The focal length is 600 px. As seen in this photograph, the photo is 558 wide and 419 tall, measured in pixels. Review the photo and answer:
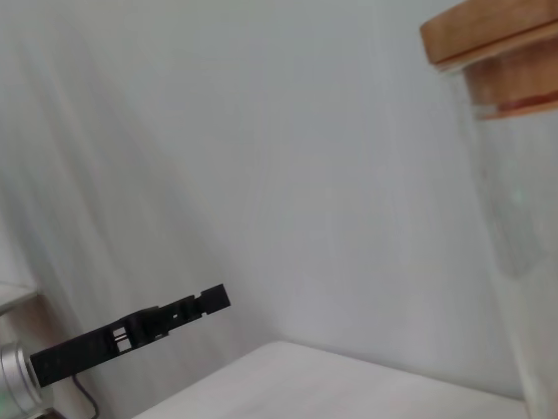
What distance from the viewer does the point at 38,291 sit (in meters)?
1.775

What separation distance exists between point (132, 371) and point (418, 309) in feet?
3.130

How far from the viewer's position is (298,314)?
0.822 meters

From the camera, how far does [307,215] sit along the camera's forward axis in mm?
731

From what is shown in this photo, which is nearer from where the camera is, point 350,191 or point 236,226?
point 350,191

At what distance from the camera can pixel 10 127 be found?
4.791 ft

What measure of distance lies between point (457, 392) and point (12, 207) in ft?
4.611

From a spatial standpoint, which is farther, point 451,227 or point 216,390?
point 216,390

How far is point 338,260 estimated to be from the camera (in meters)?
0.716

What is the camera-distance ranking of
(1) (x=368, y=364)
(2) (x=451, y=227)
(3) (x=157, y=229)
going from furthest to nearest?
1. (3) (x=157, y=229)
2. (1) (x=368, y=364)
3. (2) (x=451, y=227)

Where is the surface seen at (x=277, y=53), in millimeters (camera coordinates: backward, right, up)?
(-670, -1, 171)

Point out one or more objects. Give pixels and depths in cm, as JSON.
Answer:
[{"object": "wooden lid", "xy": [520, 23], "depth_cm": 15.0}]

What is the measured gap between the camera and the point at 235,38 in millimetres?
716

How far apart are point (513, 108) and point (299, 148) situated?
20.67 inches

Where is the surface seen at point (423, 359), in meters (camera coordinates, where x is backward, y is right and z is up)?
(-0.663, 0.159, -0.165)

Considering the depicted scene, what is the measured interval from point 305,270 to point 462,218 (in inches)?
10.43

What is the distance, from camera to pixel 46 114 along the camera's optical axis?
1261 millimetres

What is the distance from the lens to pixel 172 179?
95.5 cm
